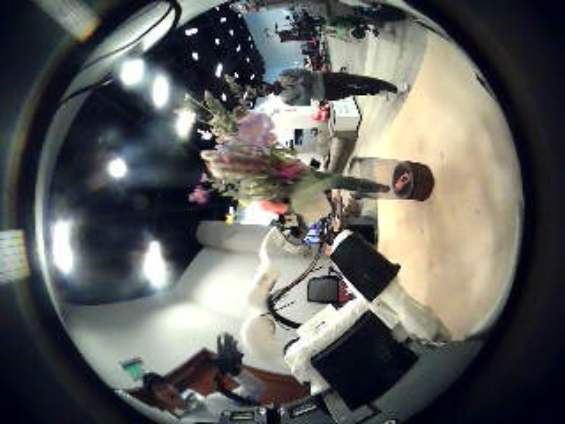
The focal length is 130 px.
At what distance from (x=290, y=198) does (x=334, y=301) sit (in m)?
2.048

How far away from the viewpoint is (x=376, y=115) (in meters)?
1.460

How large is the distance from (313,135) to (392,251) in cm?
460.3

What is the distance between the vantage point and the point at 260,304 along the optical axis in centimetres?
40.0

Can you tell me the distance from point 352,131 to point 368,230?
2068mm

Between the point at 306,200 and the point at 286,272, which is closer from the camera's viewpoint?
the point at 306,200

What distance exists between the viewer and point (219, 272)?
2338mm

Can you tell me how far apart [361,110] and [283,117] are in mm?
1951

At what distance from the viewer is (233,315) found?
1.551 m

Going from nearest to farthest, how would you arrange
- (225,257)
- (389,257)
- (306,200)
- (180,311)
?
(306,200) → (389,257) → (180,311) → (225,257)

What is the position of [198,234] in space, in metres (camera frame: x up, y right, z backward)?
(-0.622, -1.968, -2.927)

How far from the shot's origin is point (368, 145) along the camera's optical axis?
1.985 m

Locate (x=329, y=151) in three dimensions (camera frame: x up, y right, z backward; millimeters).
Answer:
(1831, 1598, -3867)

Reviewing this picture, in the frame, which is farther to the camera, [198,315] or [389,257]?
[198,315]

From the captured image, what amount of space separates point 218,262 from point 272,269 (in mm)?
2678

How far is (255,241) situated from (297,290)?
1233 mm

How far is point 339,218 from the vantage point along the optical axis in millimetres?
1309

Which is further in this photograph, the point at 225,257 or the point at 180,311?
the point at 225,257

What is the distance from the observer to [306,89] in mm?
1107

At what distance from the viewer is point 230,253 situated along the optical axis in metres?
2.879

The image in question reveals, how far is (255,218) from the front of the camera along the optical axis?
13.668 ft

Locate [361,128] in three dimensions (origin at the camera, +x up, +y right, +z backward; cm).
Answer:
(162.3, 165.3, -214.2)

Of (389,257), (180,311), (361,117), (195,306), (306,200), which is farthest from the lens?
(361,117)
